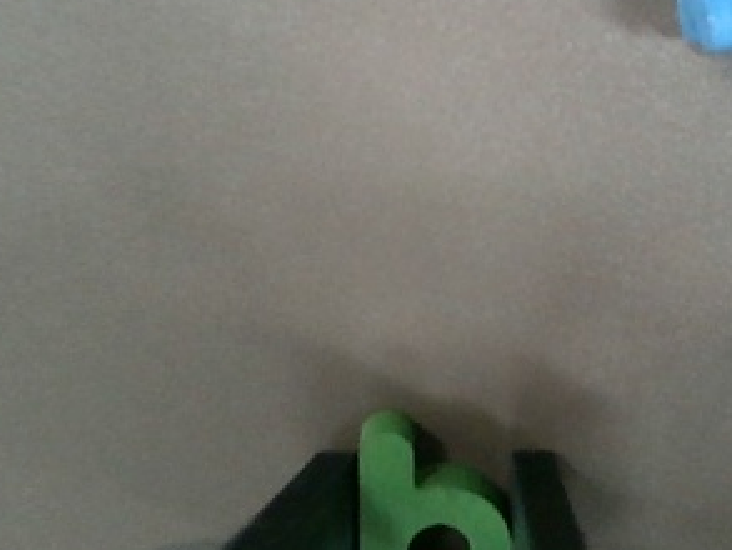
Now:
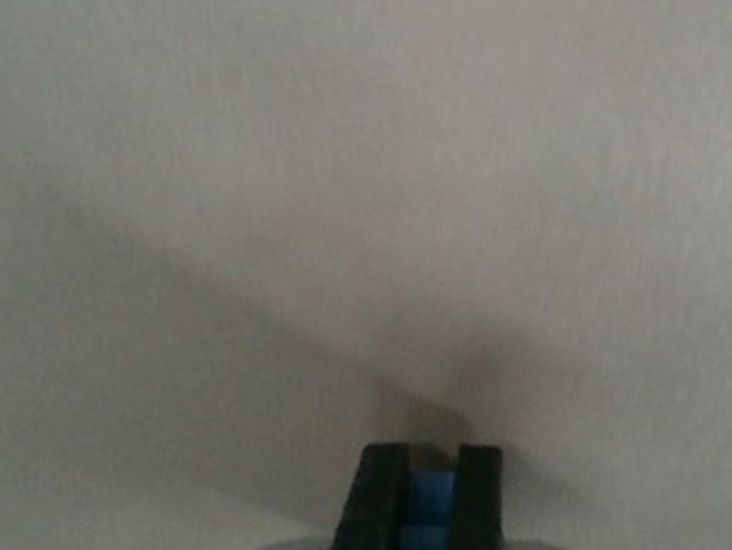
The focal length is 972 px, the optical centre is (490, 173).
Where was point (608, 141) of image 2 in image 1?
out of view
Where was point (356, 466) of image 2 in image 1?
on the gripper
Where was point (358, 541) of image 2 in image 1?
on the gripper
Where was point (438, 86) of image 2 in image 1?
out of view
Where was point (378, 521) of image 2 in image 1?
on the gripper
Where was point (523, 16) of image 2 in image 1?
out of view
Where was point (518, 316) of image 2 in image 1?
out of view
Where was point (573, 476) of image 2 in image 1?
out of view
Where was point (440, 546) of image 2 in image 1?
on the gripper
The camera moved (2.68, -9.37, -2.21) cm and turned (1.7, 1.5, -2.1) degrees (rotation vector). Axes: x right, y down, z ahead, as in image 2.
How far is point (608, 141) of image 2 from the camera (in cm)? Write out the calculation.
Same point in image 1: out of view, so can't triangulate
Estimated depth ≈ 15.4 cm
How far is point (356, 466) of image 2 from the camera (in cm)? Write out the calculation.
Same point in image 1: it moves with the camera, so can't triangulate
Estimated depth ≈ 16.0 cm
